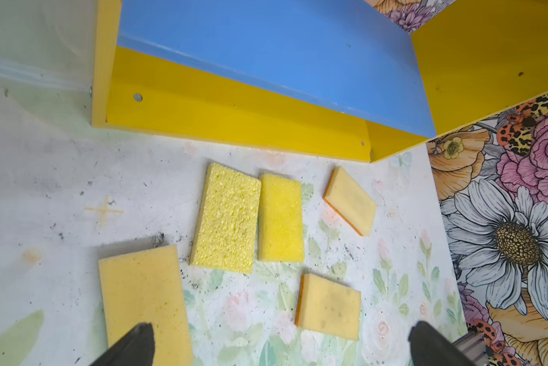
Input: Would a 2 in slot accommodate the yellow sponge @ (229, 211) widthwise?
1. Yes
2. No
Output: 2
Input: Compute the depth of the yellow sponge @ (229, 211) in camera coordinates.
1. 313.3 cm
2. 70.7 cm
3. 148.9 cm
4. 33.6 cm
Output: 4
